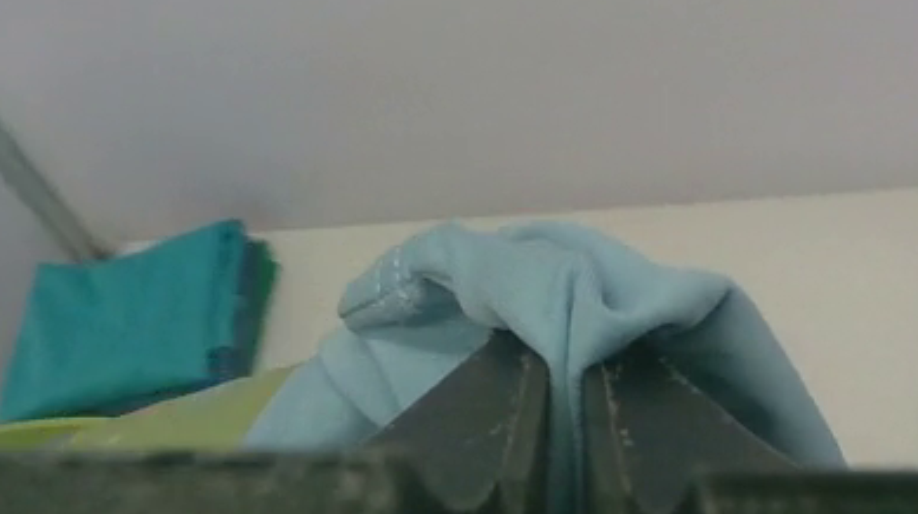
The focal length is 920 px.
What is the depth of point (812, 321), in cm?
81.6
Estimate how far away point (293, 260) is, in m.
1.010
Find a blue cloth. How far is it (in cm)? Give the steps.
Pixel: (140, 324)
Opposite edges: (16, 351), (241, 297)
Apparent size = √((241 − 16)² + (351 − 297)²) = 231 px
True size ≈ 22.5 cm
Distance = focal length × true size ÷ apparent size = 920 × 22.5 ÷ 231 = 89.6 cm
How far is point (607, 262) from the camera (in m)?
0.117
